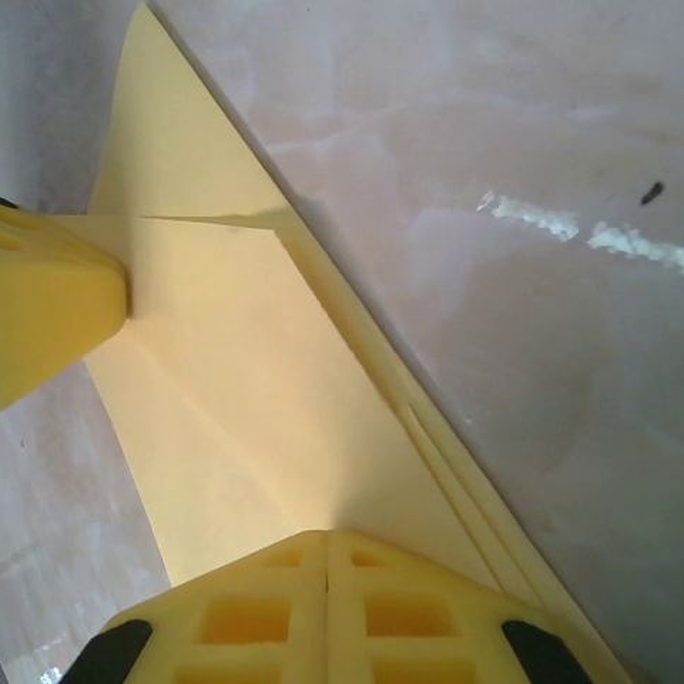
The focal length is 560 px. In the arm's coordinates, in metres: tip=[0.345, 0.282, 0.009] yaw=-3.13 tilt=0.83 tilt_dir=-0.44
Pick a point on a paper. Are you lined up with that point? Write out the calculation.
Paper: at (228, 371)
Going straight down, the gripper lands at: (342, 554)
Error right in the image ~ -0.029 m
Error up in the image ~ 0.029 m
Image right, in the arm's axes = (cos(yaw), sin(yaw)) = (cos(-3.13), sin(-3.13)) = (-1.000, -0.012)
Image up, in the arm's axes = (-sin(yaw), cos(yaw)) = (0.012, -1.000)
Move = error right * image right + error up * image up = -0.029 * (-1.000, -0.012) + 0.029 * (0.012, -1.000) = (0.029, -0.029) m
Target = tip + move = (0.345, 0.282) + (0.029, -0.029) = (0.374, 0.253) m
Length of the move = sqrt(0.029**2 + (-0.029)**2) = 0.041 m
Lined up (within 0.02 m)? 0.041 >= 0.02, so no
